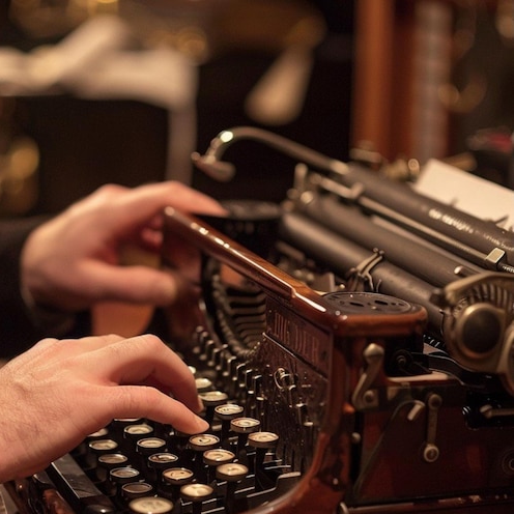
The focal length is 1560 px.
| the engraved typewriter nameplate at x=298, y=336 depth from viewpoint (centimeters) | 95.6 |
